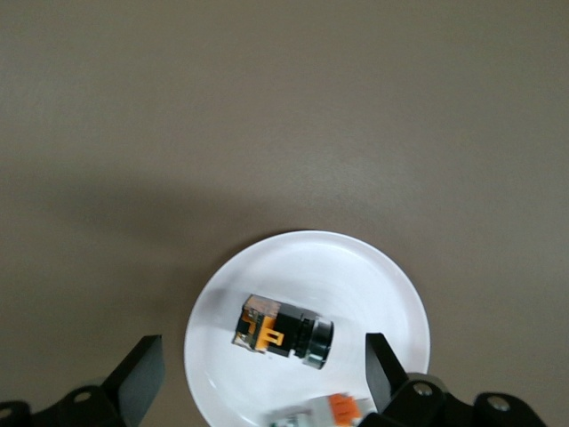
the pale round plate at (x=356, y=277) forward offset from fingertips along the approach axis: 10.3 cm.
required lateral move for the pale round plate at (x=356, y=277): Right.
the orange switch at (x=282, y=332) offset from gripper (L/R): Right 0.9 cm.
the orange switch at (x=282, y=332) distance along gripper axis: 6.9 cm.
